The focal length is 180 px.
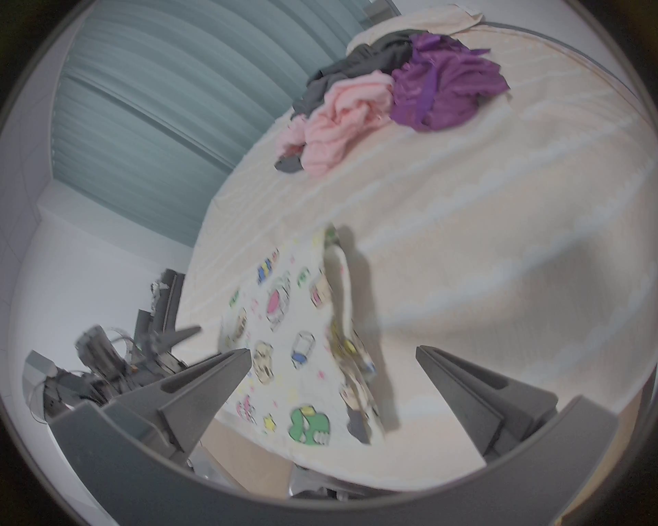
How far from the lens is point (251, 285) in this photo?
260 mm

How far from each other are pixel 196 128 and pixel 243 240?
4.922 feet

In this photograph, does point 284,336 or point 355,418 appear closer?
point 355,418

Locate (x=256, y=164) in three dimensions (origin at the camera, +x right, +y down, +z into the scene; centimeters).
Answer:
(-31.7, -43.8, 69.4)

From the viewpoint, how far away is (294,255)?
199 millimetres

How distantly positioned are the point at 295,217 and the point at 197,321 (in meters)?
0.532

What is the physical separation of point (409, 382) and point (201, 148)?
1.951m

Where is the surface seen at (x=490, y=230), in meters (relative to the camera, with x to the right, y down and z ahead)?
(0.132, -0.027, 0.113)

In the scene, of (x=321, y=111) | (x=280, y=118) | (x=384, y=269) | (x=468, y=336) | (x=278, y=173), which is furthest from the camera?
(x=280, y=118)

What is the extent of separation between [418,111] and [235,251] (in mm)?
487

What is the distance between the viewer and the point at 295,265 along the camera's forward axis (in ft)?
0.631

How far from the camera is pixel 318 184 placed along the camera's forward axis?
29.8cm

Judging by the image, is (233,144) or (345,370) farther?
(233,144)

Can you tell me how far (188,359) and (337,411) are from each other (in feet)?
2.186

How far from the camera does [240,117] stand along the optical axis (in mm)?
1065

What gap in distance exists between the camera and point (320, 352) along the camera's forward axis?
145 millimetres

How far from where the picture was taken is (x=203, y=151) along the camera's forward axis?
47.86 inches

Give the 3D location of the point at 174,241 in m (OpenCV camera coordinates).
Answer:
(-2.236, -0.319, 2.080)

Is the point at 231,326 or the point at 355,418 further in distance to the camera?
the point at 231,326

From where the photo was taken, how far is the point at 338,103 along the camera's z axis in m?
0.222

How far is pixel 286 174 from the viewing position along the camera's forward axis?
1.355ft

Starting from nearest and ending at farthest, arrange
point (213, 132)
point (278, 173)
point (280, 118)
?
point (278, 173), point (280, 118), point (213, 132)

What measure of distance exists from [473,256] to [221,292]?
0.508 meters
